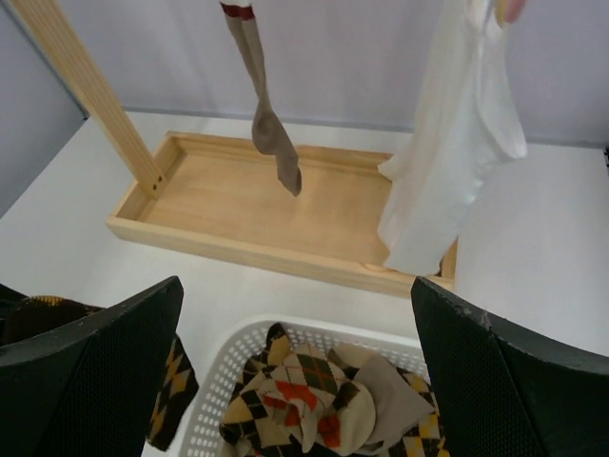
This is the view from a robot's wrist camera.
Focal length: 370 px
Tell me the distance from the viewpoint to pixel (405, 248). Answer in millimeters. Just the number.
415
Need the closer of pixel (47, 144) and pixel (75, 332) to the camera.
pixel (75, 332)
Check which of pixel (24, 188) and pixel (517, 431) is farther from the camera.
pixel (24, 188)
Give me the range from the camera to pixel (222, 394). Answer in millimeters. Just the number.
448
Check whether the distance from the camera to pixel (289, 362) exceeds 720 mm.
No.
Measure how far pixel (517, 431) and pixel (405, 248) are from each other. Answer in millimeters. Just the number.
346
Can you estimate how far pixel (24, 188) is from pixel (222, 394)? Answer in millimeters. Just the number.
726
